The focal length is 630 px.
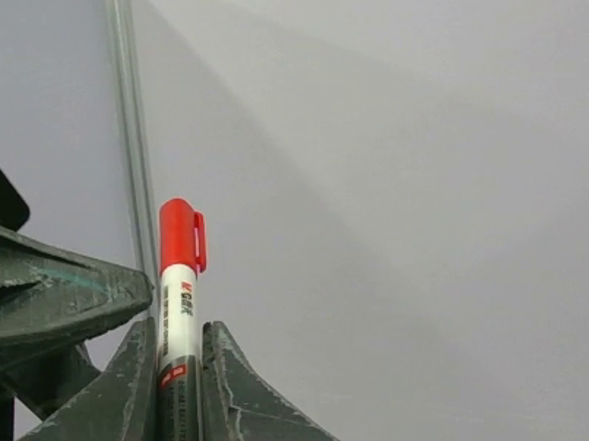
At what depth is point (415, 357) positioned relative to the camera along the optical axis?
0.796 m

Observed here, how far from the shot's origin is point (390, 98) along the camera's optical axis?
0.780 meters

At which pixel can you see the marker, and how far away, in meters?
(179, 301), 0.154 meters

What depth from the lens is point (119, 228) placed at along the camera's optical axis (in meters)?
0.949

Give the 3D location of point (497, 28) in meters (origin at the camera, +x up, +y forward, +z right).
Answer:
(0.199, 0.714, 0.207)

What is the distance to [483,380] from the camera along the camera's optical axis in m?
0.758

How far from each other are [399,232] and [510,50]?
0.749ft

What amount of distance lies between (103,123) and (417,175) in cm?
47.3

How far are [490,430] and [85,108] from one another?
27.33 inches

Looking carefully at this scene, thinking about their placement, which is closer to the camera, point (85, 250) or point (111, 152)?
point (85, 250)

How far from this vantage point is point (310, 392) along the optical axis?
0.874 meters

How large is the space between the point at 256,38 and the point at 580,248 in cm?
46.8

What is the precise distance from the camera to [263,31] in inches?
33.80

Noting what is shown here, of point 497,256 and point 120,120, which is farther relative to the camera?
point 120,120

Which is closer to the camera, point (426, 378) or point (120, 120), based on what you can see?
point (426, 378)

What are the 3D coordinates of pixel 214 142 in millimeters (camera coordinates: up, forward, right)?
(112, 915, -118)

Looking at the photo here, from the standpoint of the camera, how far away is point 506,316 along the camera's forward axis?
0.740 meters

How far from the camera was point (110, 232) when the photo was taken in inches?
36.77
